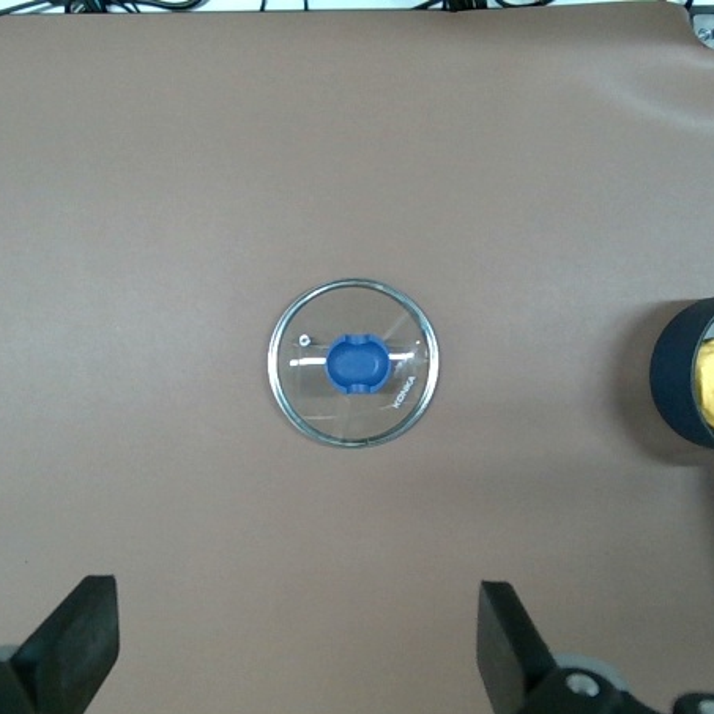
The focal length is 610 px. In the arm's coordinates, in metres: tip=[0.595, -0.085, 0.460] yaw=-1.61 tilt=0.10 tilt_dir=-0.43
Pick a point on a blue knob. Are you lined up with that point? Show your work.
Blue knob: at (358, 366)
Spot straight below the gripper: (312, 446)
Gap right in the picture ≈ 0.046 m
Gap up in the picture ≈ 0.080 m
Picture right, in the arm's axes = (cos(yaw), sin(yaw)) = (cos(-1.61), sin(-1.61)) = (-0.039, -0.999)
Picture up, in the arm's axes = (-sin(yaw), cos(yaw)) = (0.999, -0.039)
Move = gap right * picture right + gap up * picture up = 0.046 * (-0.039, -0.999) + 0.080 * (0.999, -0.039) = (0.078, -0.049) m
Goal = tip + move = (0.595, -0.085) + (0.078, -0.049) = (0.673, -0.134) m
Length of the move = sqrt(0.078^2 + (-0.049)^2) = 0.092 m
Lined up (within 0.02 m)? 0.092 >= 0.02, so no
